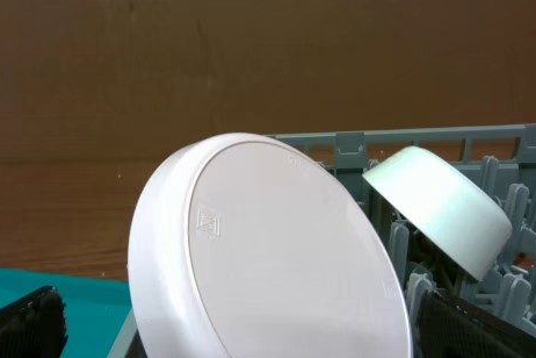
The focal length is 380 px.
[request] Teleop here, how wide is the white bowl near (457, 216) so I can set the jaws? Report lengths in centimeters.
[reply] approximately 5.0 centimeters
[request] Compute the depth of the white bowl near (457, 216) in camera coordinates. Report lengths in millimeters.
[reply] approximately 254 millimeters
